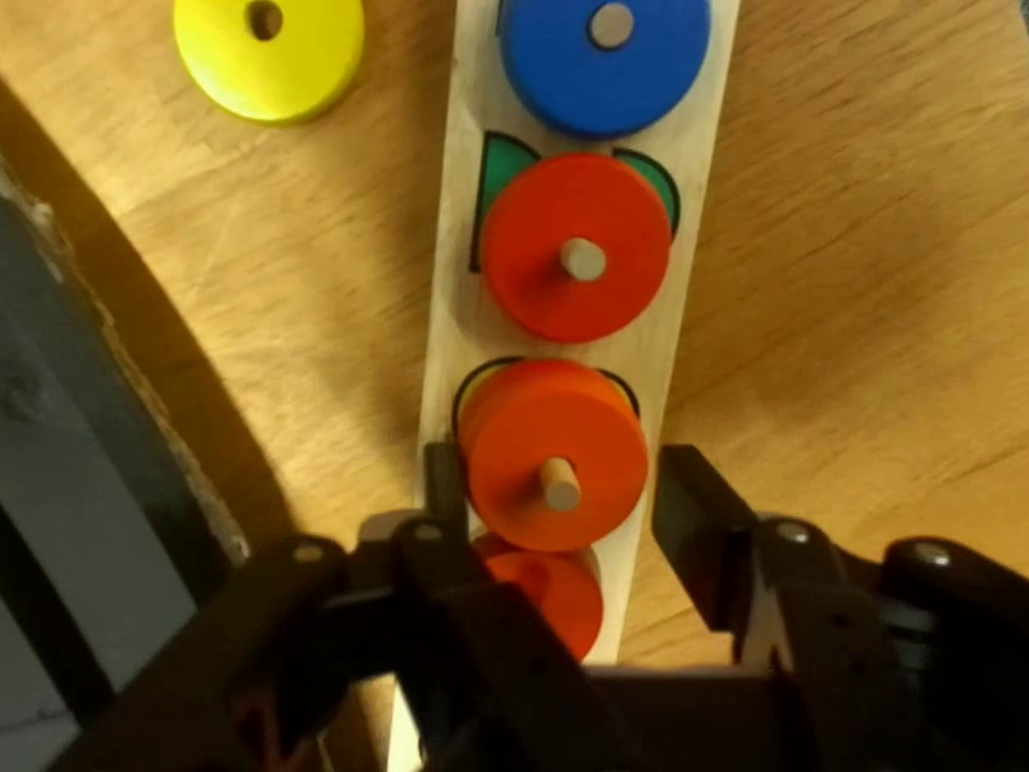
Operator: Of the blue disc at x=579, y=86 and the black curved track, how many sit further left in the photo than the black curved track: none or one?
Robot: None.
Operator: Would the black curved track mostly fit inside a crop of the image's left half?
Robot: Yes.
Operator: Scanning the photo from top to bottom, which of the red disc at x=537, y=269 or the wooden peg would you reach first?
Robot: The red disc.
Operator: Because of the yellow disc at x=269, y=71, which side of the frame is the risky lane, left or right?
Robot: Left.
